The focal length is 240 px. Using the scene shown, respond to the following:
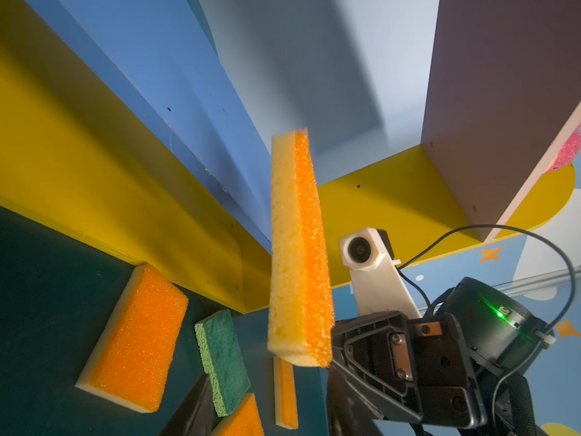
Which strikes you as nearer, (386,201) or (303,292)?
(303,292)

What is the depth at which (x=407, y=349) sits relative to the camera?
0.17 m

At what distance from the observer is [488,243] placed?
376mm

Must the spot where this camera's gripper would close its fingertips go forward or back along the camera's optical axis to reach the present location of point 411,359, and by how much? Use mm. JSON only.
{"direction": "forward", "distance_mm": 75}

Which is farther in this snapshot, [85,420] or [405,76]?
[405,76]

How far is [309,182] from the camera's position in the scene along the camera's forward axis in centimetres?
12.5

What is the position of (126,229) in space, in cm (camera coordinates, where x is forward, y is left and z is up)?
(24.3, 17.4, -1.2)

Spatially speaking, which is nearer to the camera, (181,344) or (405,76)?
(181,344)

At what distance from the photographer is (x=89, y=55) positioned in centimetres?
10.9

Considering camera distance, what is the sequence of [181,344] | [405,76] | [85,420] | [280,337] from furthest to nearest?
[405,76] > [181,344] > [85,420] > [280,337]

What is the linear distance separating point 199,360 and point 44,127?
277 millimetres

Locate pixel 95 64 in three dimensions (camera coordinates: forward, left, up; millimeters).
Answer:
(112, 90, 66)

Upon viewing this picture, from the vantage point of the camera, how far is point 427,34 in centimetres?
46.6

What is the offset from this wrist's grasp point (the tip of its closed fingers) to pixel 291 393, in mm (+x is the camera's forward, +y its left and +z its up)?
(392, -10, -283)

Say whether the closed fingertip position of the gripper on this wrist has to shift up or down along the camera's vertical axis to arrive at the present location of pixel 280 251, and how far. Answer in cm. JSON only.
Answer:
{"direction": "up", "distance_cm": 4.6}

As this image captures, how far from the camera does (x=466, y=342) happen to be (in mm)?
205

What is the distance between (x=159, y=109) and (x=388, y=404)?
208 mm

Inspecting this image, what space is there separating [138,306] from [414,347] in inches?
9.28

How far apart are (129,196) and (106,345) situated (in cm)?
14.9

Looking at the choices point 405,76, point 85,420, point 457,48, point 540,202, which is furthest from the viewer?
point 405,76

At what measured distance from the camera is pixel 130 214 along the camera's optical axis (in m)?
0.26

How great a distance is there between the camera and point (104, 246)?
21.6 cm

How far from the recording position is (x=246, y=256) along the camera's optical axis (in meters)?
0.48

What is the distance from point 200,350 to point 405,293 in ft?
0.83

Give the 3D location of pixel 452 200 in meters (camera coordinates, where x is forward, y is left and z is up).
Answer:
(0.417, -0.254, 0.023)

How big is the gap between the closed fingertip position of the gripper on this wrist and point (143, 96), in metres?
0.14

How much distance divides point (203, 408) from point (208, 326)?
257mm
